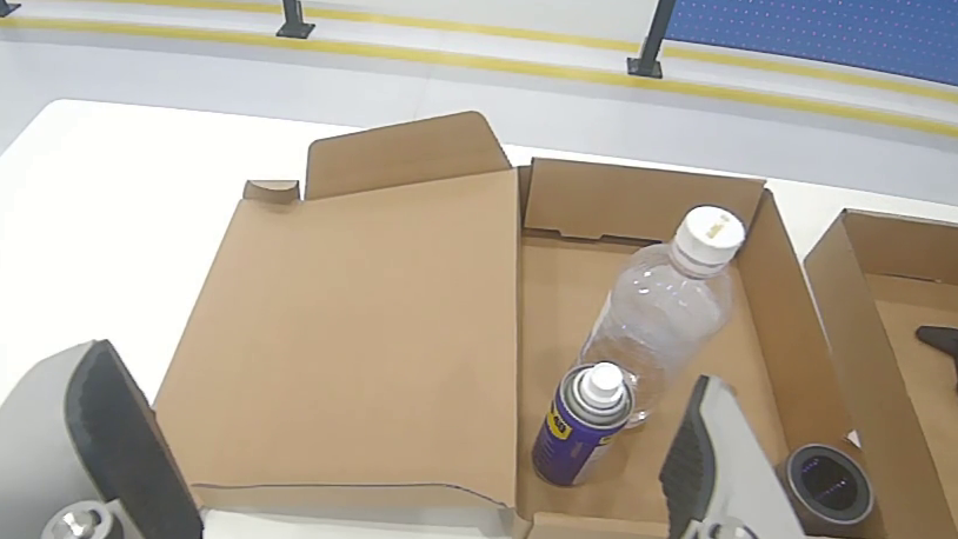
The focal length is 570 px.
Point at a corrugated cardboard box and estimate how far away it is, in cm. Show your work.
Pixel: (381, 335)
Edges: (202, 289), (835, 380)
Apparent span = √((835 - 202)² + (380 - 289)²) = 640 px
True span ≈ 49.3 cm
Distance = focal length × true span / apparent span = 570 × 49.3 / 640 = 43.9 cm
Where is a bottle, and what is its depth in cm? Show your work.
Pixel: (670, 300)
Edges: (622, 272), (704, 340)
Apparent span = √((704 - 622)² + (340 - 272)²) = 107 px
True span ≈ 6.1 cm
Distance = focal length × true span / apparent span = 570 × 6.1 / 107 = 32.5 cm
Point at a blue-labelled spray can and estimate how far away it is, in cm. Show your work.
Pixel: (591, 404)
Edges: (552, 401), (608, 442)
Apparent span = √((608 - 552)² + (442 - 401)²) = 69 px
True span ≈ 4.0 cm
Distance = focal length × true span / apparent span = 570 × 4.0 / 69 = 33.0 cm
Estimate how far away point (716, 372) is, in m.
0.449
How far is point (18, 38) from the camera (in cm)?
243.6
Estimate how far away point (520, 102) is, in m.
2.113
